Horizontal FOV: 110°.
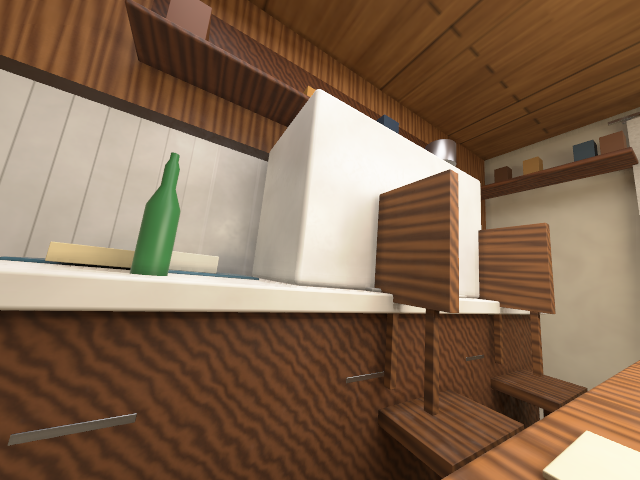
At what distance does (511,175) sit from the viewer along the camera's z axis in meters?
2.47

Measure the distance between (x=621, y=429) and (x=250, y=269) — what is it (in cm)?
131.5

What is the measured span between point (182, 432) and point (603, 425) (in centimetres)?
80.2

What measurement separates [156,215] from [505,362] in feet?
6.19

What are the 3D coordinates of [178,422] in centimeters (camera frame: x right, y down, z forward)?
(-33.0, 42.5, 52.6)

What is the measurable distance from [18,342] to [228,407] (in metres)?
0.43

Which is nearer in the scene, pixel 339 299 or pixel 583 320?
pixel 339 299

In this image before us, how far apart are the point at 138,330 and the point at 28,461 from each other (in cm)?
25.3

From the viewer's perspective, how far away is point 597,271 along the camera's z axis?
2.03 metres

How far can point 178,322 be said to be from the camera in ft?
1.78

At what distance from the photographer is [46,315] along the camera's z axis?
0.44 metres

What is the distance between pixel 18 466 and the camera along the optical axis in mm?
404

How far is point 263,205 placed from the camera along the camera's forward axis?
1283 millimetres

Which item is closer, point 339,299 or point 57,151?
point 339,299

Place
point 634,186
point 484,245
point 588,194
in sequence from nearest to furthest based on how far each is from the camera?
point 484,245, point 634,186, point 588,194

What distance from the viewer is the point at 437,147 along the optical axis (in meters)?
1.36

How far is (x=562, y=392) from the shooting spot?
1.15 metres

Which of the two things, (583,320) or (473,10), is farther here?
(583,320)

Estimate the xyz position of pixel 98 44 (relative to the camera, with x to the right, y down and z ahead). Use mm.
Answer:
(-1045, -922, 1065)

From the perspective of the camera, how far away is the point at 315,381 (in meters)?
0.71

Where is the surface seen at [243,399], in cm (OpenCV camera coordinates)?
(-20.4, 42.5, 60.1)

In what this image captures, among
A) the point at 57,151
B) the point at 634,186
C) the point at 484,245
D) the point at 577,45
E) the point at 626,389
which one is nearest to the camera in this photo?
the point at 626,389

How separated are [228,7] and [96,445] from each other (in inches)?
82.39
